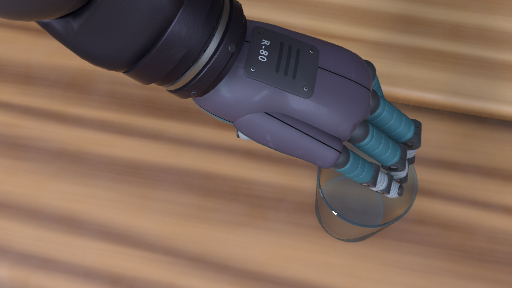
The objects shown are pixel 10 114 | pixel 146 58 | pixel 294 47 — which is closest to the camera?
pixel 146 58

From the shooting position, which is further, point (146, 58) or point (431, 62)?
point (431, 62)

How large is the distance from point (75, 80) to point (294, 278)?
1.087ft

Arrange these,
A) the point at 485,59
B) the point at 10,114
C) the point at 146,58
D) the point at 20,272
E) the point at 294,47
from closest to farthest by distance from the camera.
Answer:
the point at 146,58, the point at 294,47, the point at 20,272, the point at 485,59, the point at 10,114

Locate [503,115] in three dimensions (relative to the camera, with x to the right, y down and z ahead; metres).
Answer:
(0.248, -0.029, 0.417)

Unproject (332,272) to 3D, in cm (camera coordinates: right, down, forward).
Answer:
(7.1, 11.9, 38.5)

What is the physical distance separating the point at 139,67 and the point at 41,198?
309 mm

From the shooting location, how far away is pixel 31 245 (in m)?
0.413

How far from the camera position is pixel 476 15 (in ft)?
1.490

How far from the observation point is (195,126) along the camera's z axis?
1.482 feet

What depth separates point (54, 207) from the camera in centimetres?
42.6

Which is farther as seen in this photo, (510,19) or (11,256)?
(510,19)

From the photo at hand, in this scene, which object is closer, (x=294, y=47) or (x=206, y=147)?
(x=294, y=47)

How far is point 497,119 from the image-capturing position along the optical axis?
1.420 feet

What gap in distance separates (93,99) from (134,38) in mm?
318

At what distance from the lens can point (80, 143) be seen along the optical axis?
17.82 inches

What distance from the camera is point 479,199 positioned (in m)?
0.402

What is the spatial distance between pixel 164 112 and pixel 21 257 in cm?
20.2

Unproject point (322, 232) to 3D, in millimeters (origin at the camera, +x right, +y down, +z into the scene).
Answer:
(64, 85, 400)

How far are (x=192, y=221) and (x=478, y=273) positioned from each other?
0.270 meters

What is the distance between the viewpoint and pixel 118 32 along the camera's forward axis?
0.184 meters

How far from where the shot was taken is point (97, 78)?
48.4 cm

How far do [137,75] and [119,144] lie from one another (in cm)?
27.1
